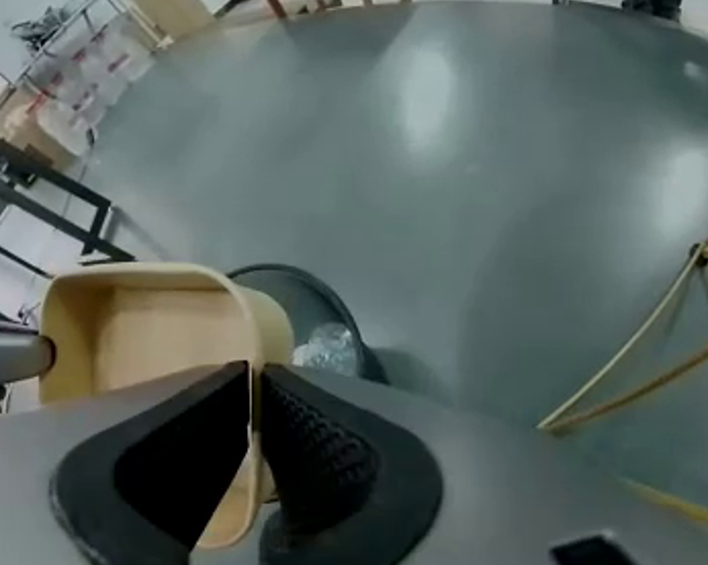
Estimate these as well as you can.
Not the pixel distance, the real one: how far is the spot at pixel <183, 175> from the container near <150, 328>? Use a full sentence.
From the spot at pixel <183, 175> to the container near <150, 328> it is 98 centimetres.
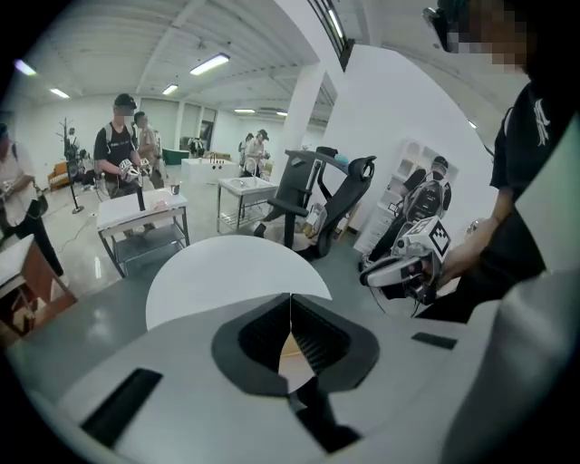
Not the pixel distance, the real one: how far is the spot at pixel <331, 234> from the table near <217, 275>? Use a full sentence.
From the spot at pixel <331, 234> to the table near <217, 275> it is 81 centimetres.
